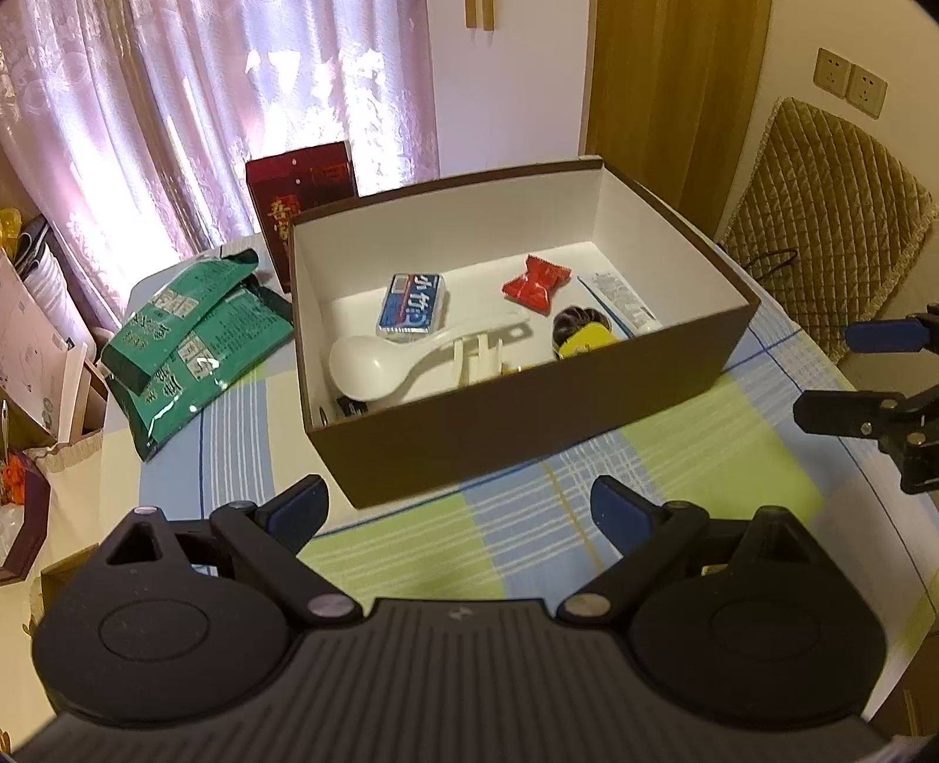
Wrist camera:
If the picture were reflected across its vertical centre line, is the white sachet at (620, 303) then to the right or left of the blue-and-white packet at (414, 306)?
left
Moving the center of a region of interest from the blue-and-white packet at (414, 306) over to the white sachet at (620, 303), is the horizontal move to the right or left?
right
